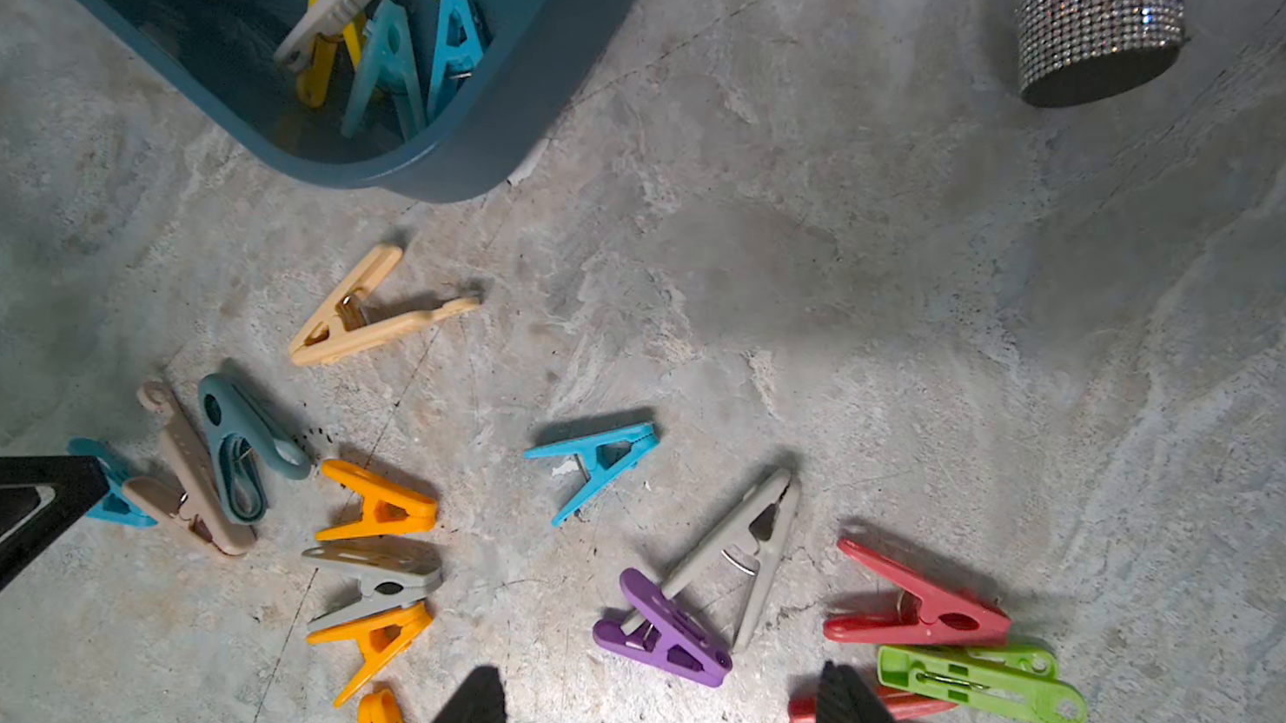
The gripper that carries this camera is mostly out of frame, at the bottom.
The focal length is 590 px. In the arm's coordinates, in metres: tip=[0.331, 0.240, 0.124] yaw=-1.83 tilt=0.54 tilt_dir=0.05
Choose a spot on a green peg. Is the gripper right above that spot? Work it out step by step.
Green peg: pixel (985, 678)
Where the gripper would land: (700, 542)
Gap right in the image ≈ 0.088 m
Gap up in the image ≈ -0.034 m
Image right, in the arm's axes = (cos(yaw), sin(yaw)) = (cos(-1.83), sin(-1.83)) = (-0.256, -0.967)
Image up, in the arm's axes = (-sin(yaw), cos(yaw)) = (0.967, -0.256)
Move = gap right * image right + gap up * image up = 0.088 * (-0.256, -0.967) + (-0.034) * (0.967, -0.256) = (-0.055, -0.076) m
Goal = tip + move = (0.331, 0.240) + (-0.055, -0.076) = (0.276, 0.164) m
Length of the move = sqrt((-0.055)^2 + (-0.076)^2) = 0.094 m
Lined up (within 0.02 m)? 0.094 >= 0.02, so no
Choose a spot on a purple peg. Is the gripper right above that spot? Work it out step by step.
Purple peg: pixel (672, 645)
Where the gripper would land: (700, 542)
Gap right in the image ≈ -0.010 m
Gap up in the image ≈ -0.034 m
Image right, in the arm's axes = (cos(yaw), sin(yaw)) = (cos(-1.83), sin(-1.83)) = (-0.256, -0.967)
Image up, in the arm's axes = (-sin(yaw), cos(yaw)) = (0.967, -0.256)
Move = gap right * image right + gap up * image up = -0.010 * (-0.256, -0.967) + (-0.034) * (0.967, -0.256) = (-0.030, 0.018) m
Goal = tip + move = (0.331, 0.240) + (-0.030, 0.018) = (0.301, 0.258) m
Length of the move = sqrt((-0.030)^2 + 0.018^2) = 0.035 m
Lined up (within 0.02 m)? 0.035 >= 0.02, so no
